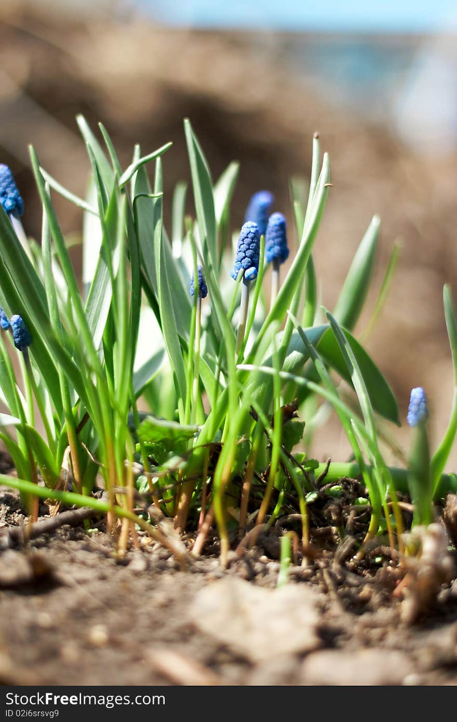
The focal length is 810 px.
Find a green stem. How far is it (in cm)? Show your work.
Pixel: (39, 403)
Opposite edges: (24, 351), (54, 454)
Apparent size = sqrt((54 - 24)**2 + (454 - 351)**2) = 107 px
True size ~ 3.7 cm
Distance from the camera = focal length * true size / apparent size = 810 * 3.7 / 107 = 28.0 cm
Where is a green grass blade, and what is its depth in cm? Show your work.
Pixel: (300, 256)
Opposite edges: (254, 351), (327, 157)
Apparent size = sqrt((327 - 254)**2 + (351 - 157)**2) = 207 px
True size ~ 6.5 cm
Distance from the camera = focal length * true size / apparent size = 810 * 6.5 / 207 = 25.4 cm
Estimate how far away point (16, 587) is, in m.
0.216
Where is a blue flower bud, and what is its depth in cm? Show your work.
Pixel: (247, 252)
Opposite edges: (245, 279), (251, 222)
Apparent size = sqrt((251 - 245)**2 + (279 - 222)**2) = 57 px
True size ~ 1.8 cm
Distance from the camera = focal length * true size / apparent size = 810 * 1.8 / 57 = 25.6 cm
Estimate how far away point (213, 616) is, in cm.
20.8
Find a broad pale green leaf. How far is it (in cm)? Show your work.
Pixel: (203, 192)
Opposite edges: (187, 119), (216, 268)
Apparent size = sqrt((216 - 187)**2 + (268 - 119)**2) = 152 px
True size ~ 5.7 cm
Distance from the camera = focal length * true size / apparent size = 810 * 5.7 / 152 = 30.4 cm
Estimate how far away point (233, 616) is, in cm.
20.7
